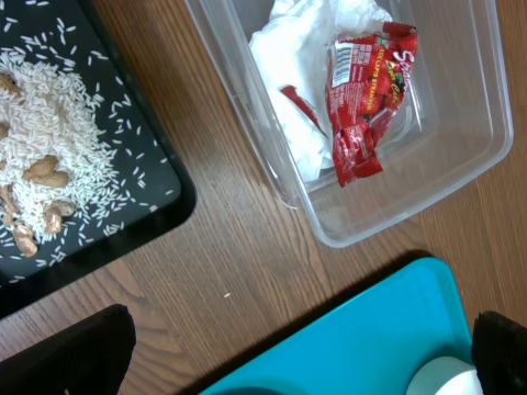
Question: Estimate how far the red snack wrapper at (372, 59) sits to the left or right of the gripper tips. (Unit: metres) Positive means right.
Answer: 0.051

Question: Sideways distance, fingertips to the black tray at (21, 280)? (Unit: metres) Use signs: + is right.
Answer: -0.220

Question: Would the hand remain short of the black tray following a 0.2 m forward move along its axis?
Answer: No.

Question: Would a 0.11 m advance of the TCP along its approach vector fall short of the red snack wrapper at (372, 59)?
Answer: Yes.

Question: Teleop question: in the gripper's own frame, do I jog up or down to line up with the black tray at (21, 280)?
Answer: down

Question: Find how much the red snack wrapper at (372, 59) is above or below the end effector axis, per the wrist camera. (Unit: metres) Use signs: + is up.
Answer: 0.049

